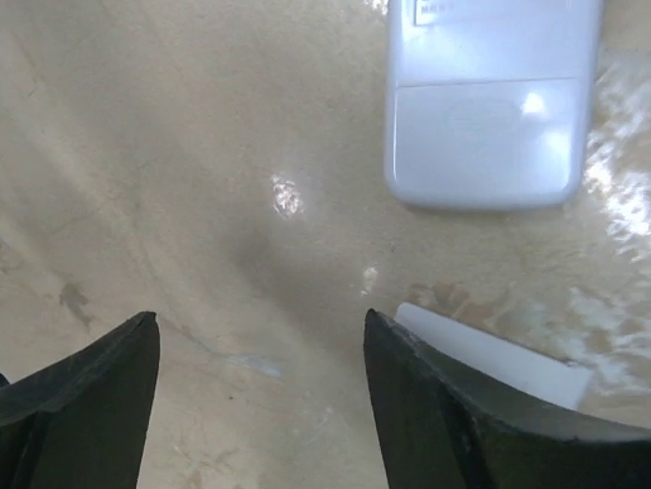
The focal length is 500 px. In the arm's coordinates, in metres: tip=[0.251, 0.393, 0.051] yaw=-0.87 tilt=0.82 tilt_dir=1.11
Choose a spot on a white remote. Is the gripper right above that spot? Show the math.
White remote: at (495, 29)
Where the gripper would land: (303, 295)
Error right in the picture ≈ 0.061 m
Error up in the picture ≈ 0.081 m
Picture right, in the arm's axes = (cos(yaw), sin(yaw)) = (cos(-0.87), sin(-0.87)) = (0.645, -0.764)
Picture up, in the arm's axes = (-sin(yaw), cos(yaw)) = (0.764, 0.645)
Move = error right × picture right + error up × picture up = 0.061 × (0.645, -0.764) + 0.081 × (0.764, 0.645) = (0.101, 0.006) m
Target = tip + move = (0.251, 0.393) + (0.101, 0.006) = (0.352, 0.399) m
Distance to move = √(0.101² + 0.006²) = 0.101 m
Lined up (within 0.02 m)? 0.101 ≥ 0.02, so no
